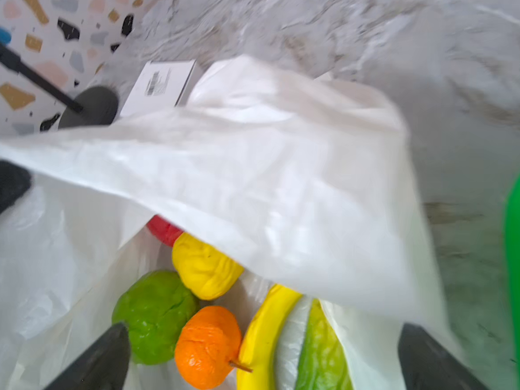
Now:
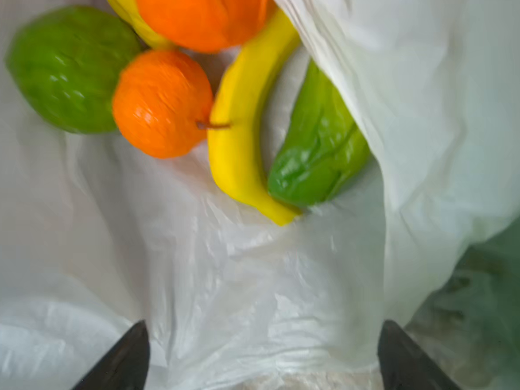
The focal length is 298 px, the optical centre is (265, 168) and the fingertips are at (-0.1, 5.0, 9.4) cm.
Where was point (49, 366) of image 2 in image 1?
out of view
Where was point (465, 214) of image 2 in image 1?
out of view
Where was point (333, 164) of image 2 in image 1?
out of view
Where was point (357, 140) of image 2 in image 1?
out of view
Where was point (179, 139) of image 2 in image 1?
[216, 376]
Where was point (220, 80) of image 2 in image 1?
[246, 330]
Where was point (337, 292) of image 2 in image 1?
out of view
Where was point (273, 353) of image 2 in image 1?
out of view
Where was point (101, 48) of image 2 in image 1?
[171, 311]
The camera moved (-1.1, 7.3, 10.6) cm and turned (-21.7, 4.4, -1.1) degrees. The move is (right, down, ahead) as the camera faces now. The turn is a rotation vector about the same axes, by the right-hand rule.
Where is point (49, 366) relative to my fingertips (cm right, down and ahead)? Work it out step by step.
Same point in image 1: out of view, so can't triangulate
Depth by eye ≈ 17.5 cm
Right of the camera ≈ -12.7 cm
Down from the camera ≈ 11.0 cm
Offset = (right, down, depth) − fingertips = (-12.7, 11.0, 17.5) − (-0.1, 5.0, 9.4) = (-12.6, 6.0, 8.1) cm
Would the fingertips close on that exact spot? no
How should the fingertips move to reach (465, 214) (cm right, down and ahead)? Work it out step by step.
Same point in image 1: out of view, so can't triangulate
Depth by eye ≈ 9.6 cm
Right of the camera = (x − centre x) × depth / focal length = (465 − 265) × 9.6 / 298 = 6.4 cm
Down from the camera = (y − centre y) × depth / focal length = (214 − 168) × 9.6 / 298 = 1.5 cm
Offset = (right, down, depth) − fingertips = (6.4, 1.5, 9.6) − (-0.1, 5.0, 9.4) = (6.5, -3.5, 0.2) cm
Would the fingertips close on that exact spot? no
